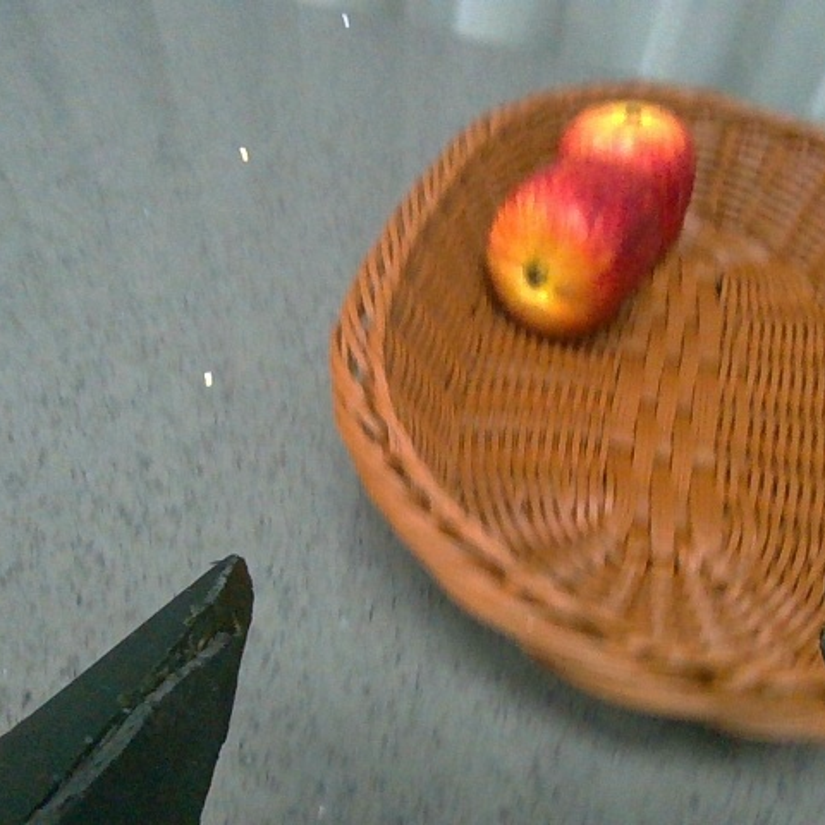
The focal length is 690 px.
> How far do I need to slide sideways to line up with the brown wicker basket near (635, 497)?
Right 0.053 m.
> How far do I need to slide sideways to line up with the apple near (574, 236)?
Right 0.033 m.
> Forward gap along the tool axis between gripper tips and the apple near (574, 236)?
0.186 m.
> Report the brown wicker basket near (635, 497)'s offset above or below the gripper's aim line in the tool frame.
Down 0.078 m.
